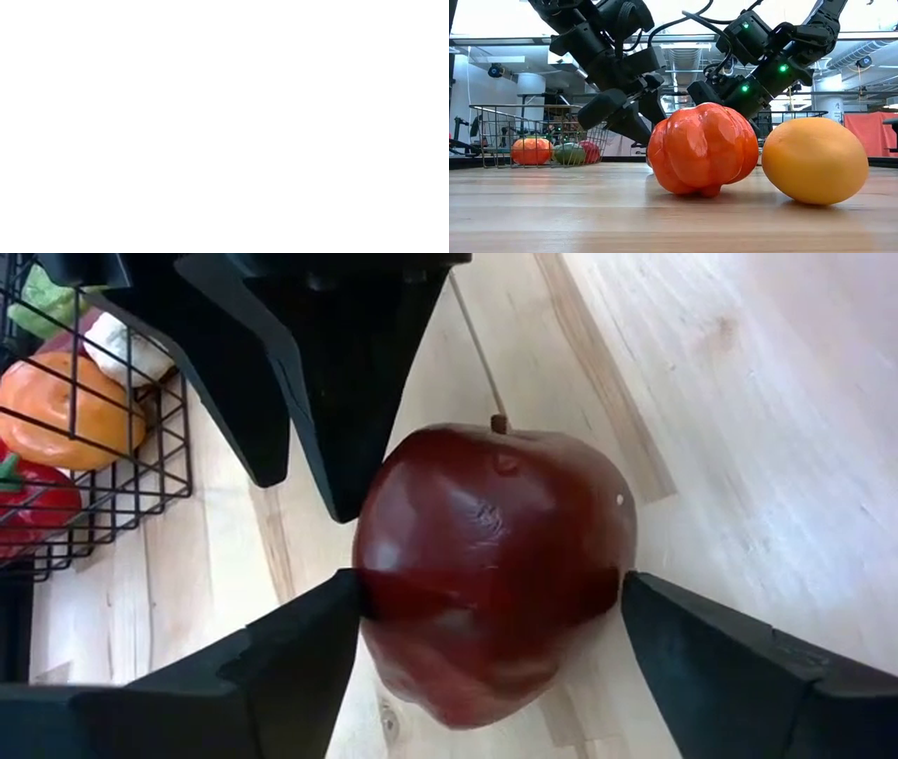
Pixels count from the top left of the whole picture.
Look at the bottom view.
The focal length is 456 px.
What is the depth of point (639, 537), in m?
0.148
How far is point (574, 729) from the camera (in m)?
0.146
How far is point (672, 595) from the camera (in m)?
0.089
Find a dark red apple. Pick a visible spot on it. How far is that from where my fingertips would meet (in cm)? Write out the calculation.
Where the fingertips would meet: at (495, 589), depth ≈ 11.0 cm
Dark red apple: at (487, 569), depth ≈ 9.2 cm
Forward = object depth - fingertip depth = 9.2 - 11.0 = -1.8 cm
Right of the fingertips ≈ -0.3 cm
Down from the fingertips ≈ -0.7 cm
Straight-line distance = √(forward² + right² + down²) = √((-1.8)² + (-0.3)² + (-0.7)²) = 2.0 cm
